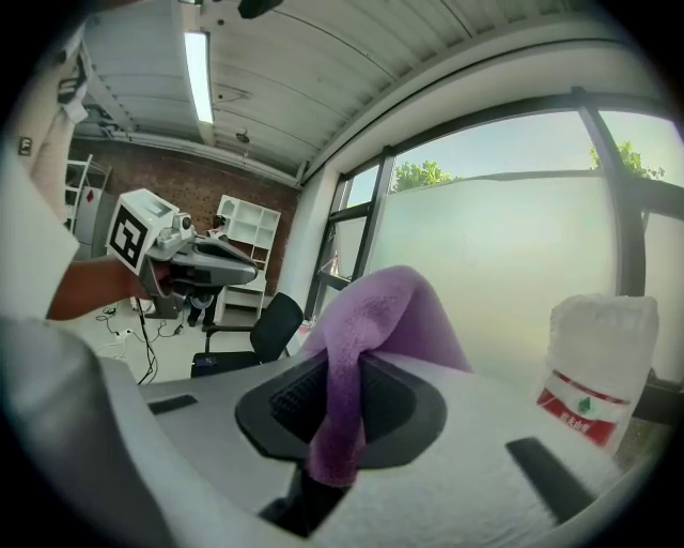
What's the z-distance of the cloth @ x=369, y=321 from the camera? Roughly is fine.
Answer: 0.10 m.
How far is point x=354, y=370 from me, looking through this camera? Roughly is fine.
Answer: 0.09 m.
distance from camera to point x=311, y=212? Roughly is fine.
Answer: 2.12 m.
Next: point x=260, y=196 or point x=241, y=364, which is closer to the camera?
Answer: Point x=241, y=364.
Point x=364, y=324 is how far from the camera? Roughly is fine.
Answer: 0.10 m.
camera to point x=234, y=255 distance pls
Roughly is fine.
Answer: 0.21 m.
